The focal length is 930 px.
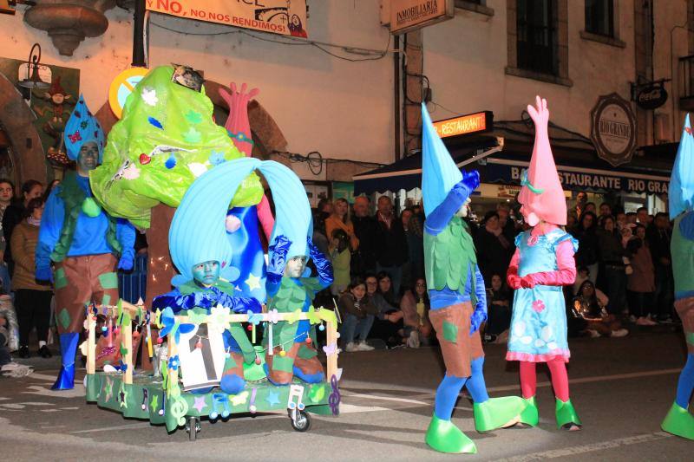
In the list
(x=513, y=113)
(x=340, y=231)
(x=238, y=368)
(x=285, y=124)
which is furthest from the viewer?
(x=513, y=113)

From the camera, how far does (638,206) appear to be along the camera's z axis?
21.6m

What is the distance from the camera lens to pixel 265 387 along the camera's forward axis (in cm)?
624

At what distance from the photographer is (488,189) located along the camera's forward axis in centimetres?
1864

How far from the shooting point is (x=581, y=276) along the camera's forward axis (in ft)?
46.8

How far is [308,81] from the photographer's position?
51.9ft

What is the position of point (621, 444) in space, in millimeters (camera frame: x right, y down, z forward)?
(1806, 1404, 6148)

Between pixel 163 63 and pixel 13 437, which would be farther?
pixel 163 63

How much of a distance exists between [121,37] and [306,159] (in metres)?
3.66

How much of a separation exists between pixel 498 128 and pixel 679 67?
22.9 ft

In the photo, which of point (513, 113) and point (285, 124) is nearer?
point (285, 124)

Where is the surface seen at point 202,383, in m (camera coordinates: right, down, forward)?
(-0.92, 0.97, 5.95)

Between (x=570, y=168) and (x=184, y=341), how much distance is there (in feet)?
35.9

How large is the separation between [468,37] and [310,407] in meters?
12.9

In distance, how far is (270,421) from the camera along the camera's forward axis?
6.89 m

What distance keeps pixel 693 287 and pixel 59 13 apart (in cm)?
935

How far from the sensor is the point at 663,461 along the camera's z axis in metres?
5.68

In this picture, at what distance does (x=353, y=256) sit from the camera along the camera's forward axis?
41.9 feet

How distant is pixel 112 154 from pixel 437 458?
329 centimetres

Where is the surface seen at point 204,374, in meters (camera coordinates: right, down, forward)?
(-0.91, 0.92, 5.96)

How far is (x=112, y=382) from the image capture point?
6.59 meters

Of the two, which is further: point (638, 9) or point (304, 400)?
point (638, 9)

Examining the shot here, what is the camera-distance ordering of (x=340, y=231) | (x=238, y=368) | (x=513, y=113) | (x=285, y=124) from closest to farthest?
(x=238, y=368), (x=340, y=231), (x=285, y=124), (x=513, y=113)
